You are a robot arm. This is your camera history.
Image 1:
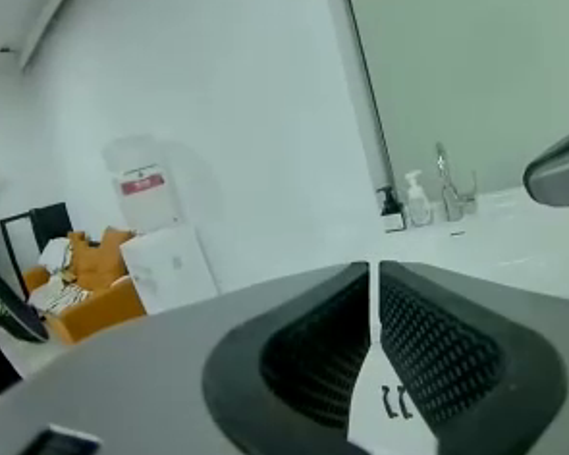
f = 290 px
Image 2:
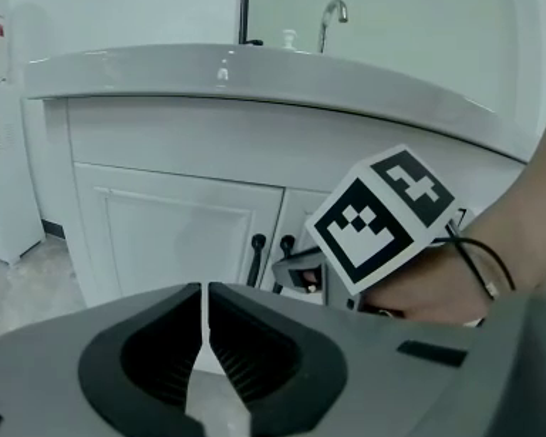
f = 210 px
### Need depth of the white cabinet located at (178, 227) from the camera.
~26.8 centimeters.

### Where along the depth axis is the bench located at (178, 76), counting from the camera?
~15.4 centimeters.

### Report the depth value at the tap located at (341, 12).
~38.1 centimeters.

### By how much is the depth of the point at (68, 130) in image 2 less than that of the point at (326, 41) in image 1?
65.1 centimeters.

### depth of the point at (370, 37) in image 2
~69.2 centimeters.

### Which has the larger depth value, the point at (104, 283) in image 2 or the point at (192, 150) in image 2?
The point at (104, 283) in image 2.

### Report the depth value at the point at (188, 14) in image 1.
~113.6 centimeters.

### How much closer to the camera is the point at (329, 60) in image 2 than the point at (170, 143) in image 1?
132.4 centimeters.

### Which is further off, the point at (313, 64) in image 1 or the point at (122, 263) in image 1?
The point at (122, 263) in image 1.

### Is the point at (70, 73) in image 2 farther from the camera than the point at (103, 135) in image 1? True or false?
False.

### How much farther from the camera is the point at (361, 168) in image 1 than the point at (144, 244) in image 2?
67.1 centimeters.

